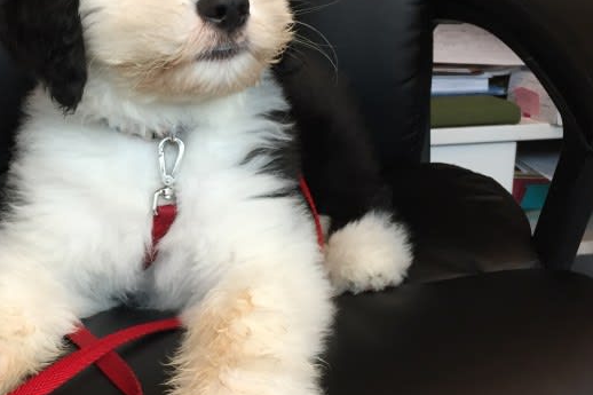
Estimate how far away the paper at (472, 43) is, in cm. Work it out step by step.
Opposite edges: (432, 57), (522, 60)
True size ≈ 21.7 cm
Size in the image = √((522 - 432)² + (60 - 57)²) = 90 px
Focal length ≈ 970 px
Distance from the camera = focal length × true size / size in the image = 970 × 21.7 / 90 = 233.9 cm
